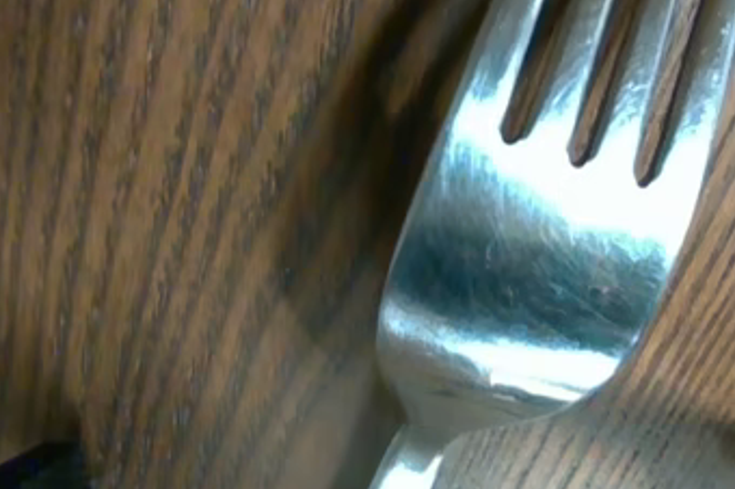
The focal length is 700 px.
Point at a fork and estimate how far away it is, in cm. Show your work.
Position in the image: (541, 239)
Endpoints: (421, 183), (668, 275)
Span in the image = sqrt((668 - 421)^2 + (275 - 183)^2) = 264 px
True span ≈ 2.8 cm
Depth = focal length * true span / span in the image = 700 * 2.8 / 264 = 7.4 cm
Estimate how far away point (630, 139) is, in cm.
7.0
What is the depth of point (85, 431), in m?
0.096
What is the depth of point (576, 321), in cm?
7.5
